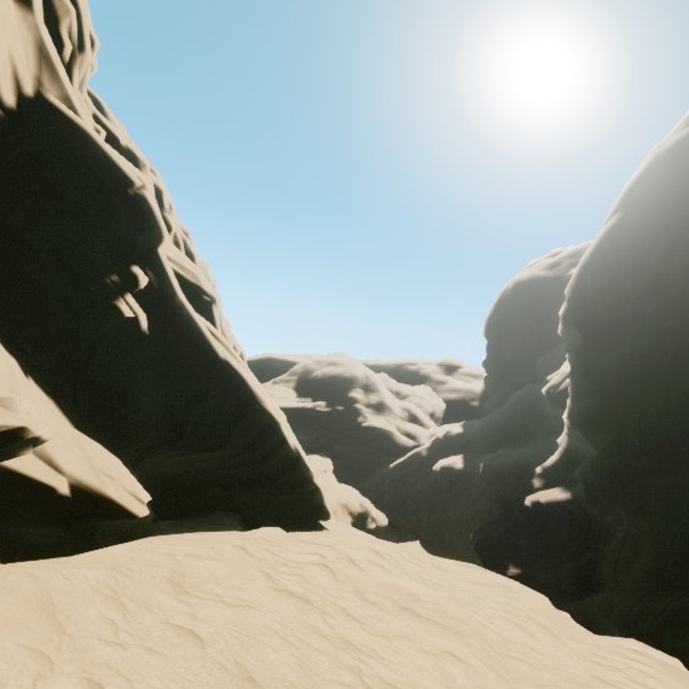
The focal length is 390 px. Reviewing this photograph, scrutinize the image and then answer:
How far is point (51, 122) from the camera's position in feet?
28.1

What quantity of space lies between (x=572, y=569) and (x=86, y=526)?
108ft

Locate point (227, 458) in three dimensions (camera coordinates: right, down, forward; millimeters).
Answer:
(-4448, 4351, 14395)

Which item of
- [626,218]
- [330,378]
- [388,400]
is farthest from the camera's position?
[388,400]

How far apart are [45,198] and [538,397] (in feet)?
186

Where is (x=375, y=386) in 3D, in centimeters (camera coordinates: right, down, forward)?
(564, 801, 7309)

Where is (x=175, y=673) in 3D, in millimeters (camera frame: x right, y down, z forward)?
(-1184, 2308, 2609)

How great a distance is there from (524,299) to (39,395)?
278ft

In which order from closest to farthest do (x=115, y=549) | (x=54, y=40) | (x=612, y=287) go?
(x=115, y=549)
(x=54, y=40)
(x=612, y=287)

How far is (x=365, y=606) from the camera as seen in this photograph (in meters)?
4.75

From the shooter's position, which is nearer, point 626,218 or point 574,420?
point 626,218

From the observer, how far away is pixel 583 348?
99.1 ft

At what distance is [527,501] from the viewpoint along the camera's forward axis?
3549 centimetres

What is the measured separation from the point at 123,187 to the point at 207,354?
5.32 metres

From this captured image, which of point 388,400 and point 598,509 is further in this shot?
point 388,400

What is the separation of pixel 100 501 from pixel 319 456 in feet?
162

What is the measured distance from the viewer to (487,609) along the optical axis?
5.64m

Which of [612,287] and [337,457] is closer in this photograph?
[612,287]

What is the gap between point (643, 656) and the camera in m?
5.73

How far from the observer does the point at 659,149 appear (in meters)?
26.1

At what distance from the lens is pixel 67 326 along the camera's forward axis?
9222mm

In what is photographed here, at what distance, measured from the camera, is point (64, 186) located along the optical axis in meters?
8.72

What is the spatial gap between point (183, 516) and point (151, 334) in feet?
28.4
